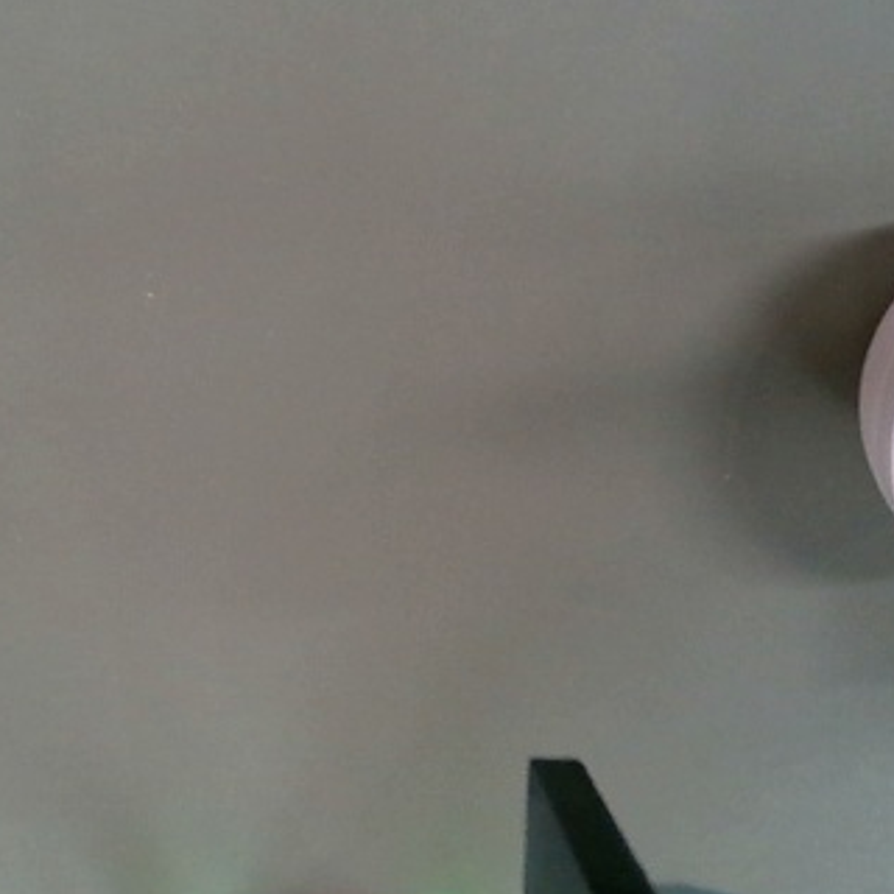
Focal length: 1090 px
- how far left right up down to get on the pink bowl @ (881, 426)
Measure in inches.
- 11.1 inches to the right and 0.2 inches up
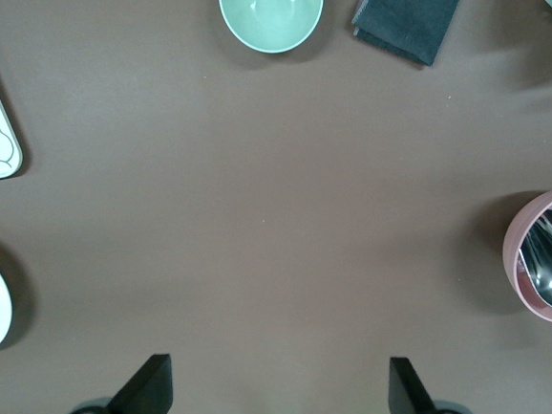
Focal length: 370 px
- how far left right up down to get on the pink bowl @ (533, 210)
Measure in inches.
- 12.1 inches to the right and 1.9 inches up
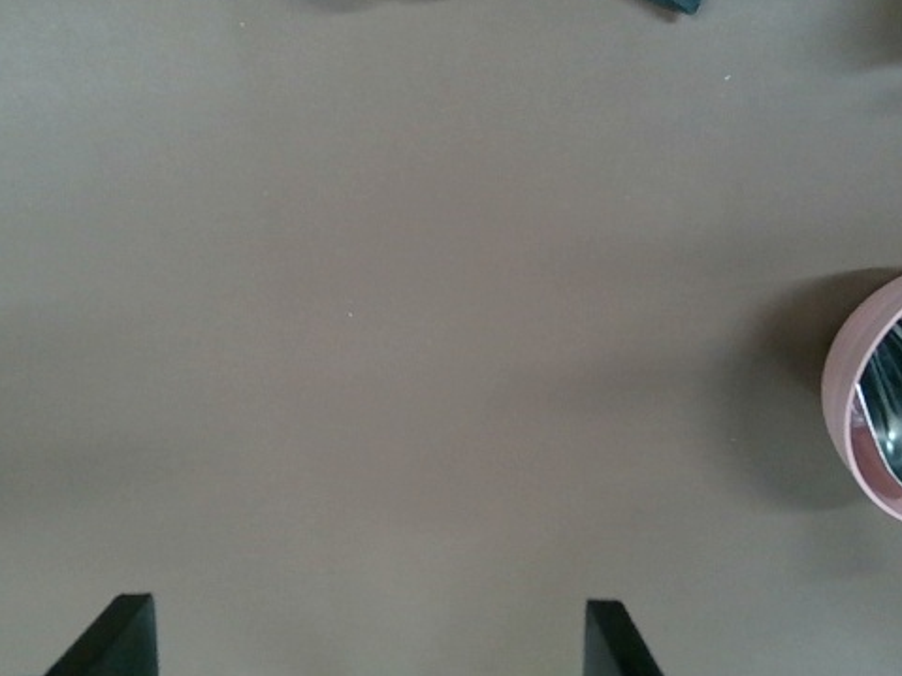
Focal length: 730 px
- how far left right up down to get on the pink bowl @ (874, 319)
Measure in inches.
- 12.2 inches to the right and 1.7 inches up
